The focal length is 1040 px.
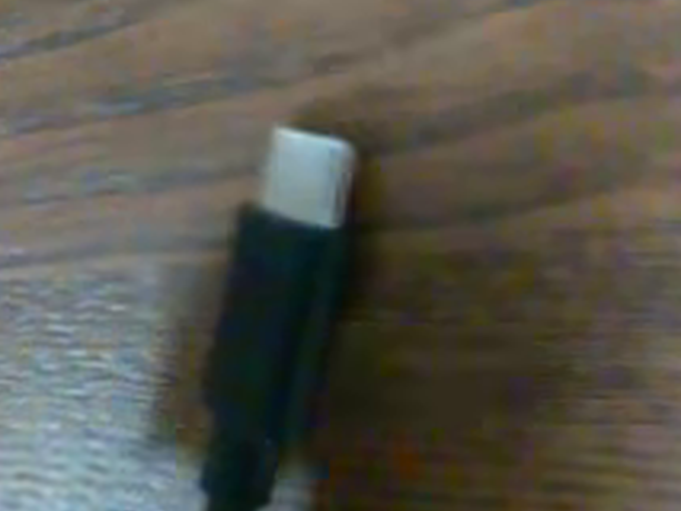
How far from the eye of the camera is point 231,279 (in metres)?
0.09

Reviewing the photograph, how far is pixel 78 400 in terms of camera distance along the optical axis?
110 mm

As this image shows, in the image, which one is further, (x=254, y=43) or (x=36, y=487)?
(x=36, y=487)

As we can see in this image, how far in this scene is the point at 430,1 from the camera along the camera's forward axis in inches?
3.44

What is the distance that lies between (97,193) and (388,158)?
1.21 inches

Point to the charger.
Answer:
[270, 295]

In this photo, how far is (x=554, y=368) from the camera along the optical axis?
0.298 ft

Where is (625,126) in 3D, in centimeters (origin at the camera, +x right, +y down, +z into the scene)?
(2.1, -1.0, 8.5)

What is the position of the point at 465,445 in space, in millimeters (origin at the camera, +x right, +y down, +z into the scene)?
(10, 16, 95)

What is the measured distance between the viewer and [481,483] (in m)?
0.10

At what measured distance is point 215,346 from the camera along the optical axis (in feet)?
0.31

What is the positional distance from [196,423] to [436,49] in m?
0.04

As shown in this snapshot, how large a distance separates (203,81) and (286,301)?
22mm

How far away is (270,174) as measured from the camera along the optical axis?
0.304 feet

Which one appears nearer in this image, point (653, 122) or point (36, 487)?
point (653, 122)

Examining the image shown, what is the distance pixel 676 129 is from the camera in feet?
0.27

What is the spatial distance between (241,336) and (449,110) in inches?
1.04
